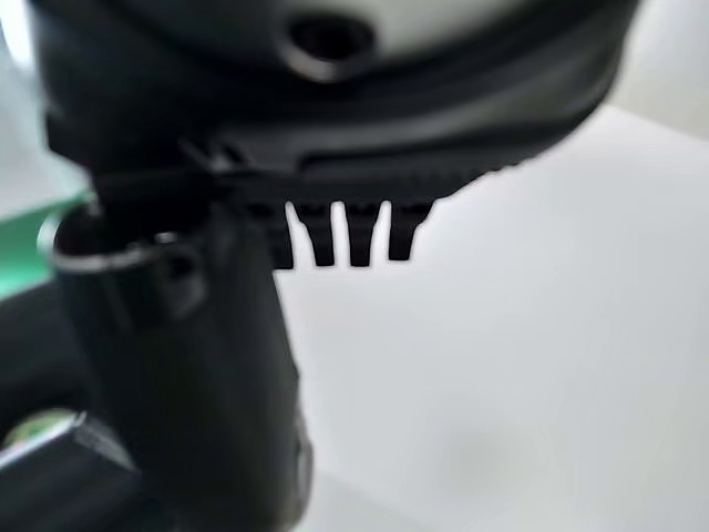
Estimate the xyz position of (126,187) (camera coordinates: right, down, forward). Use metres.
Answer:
(-0.040, -0.016, 0.060)

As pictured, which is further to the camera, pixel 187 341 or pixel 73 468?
pixel 73 468

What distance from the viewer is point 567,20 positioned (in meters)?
0.048

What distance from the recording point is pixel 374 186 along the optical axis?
0.071 meters

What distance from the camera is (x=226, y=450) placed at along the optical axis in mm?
75

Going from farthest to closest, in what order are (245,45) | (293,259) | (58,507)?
(58,507) > (293,259) > (245,45)

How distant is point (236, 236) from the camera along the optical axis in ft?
0.214

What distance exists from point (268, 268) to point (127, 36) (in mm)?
43

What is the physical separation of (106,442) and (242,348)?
19.1 centimetres

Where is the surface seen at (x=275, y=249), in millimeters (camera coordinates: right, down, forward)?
(-22, -8, 93)

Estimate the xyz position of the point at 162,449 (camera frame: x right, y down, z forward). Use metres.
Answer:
(-0.039, 0.035, 0.069)

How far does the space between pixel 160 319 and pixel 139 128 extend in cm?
3.2

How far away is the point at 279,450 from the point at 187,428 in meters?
0.024

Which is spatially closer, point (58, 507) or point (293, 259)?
point (293, 259)

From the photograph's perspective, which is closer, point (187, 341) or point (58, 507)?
point (187, 341)

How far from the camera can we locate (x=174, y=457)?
0.231 ft

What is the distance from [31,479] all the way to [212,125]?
23.1cm

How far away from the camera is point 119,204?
0.061m

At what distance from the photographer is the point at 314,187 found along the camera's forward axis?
0.231 ft

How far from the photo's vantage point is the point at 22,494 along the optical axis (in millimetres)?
167

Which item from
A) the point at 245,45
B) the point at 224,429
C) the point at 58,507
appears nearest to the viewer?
the point at 245,45

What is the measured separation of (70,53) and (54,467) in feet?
0.748

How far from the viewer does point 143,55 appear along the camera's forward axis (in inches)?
1.86
